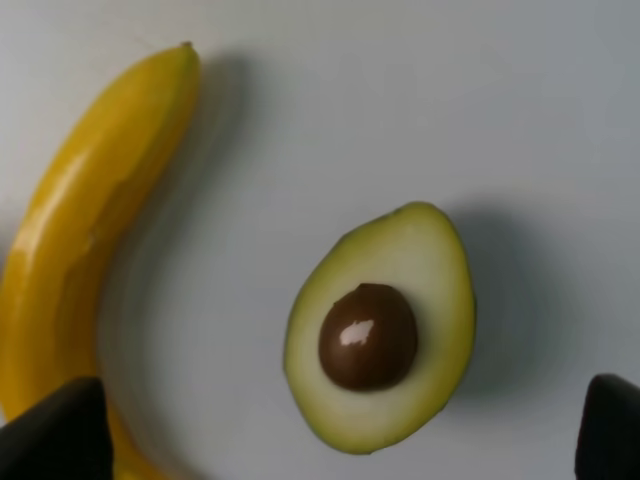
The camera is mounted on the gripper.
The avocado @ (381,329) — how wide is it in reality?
7.3 centimetres
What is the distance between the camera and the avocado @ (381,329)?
19.8 centimetres
